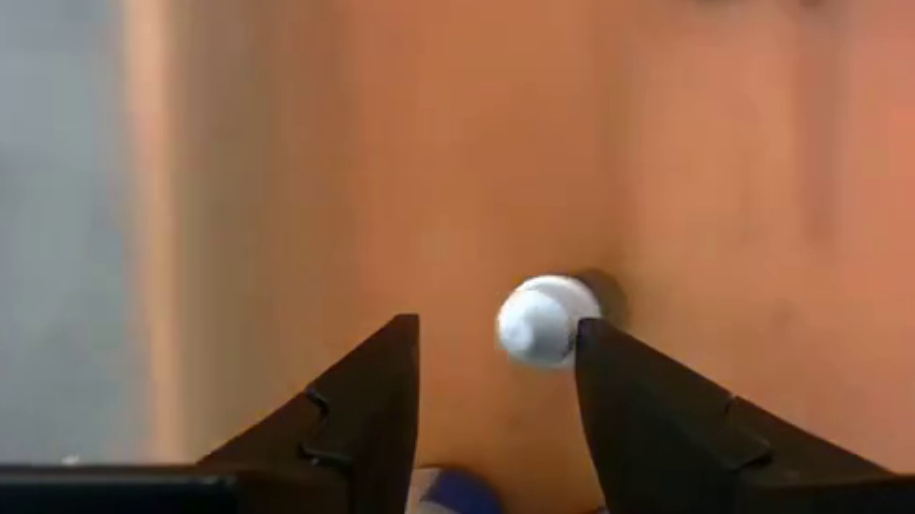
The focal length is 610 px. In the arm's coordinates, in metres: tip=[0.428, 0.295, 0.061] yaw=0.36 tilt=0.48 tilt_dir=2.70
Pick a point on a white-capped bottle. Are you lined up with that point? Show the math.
White-capped bottle: pixel (546, 321)
Spot straight below the gripper: (527, 336)
Gap right in the picture: about 0.004 m
Gap up in the picture: about 0.003 m
Picture right, in the arm's axes = (cos(yaw), sin(yaw)) = (cos(0.36), sin(0.36)) = (0.936, 0.352)
Picture up, in the arm's axes = (-sin(yaw), cos(yaw)) = (-0.352, 0.936)
Move = gap right * picture right + gap up * picture up = 0.004 * (0.936, 0.352) + 0.003 * (-0.352, 0.936) = (0.003, 0.004) m
New position = tip + move = (0.428, 0.295) + (0.003, 0.004) = (0.431, 0.299) m
Length of the move = sqrt(0.003^2 + 0.004^2) = 0.005 m
Lined up (within 0.02 m)? 0.005 < 0.02, so yes
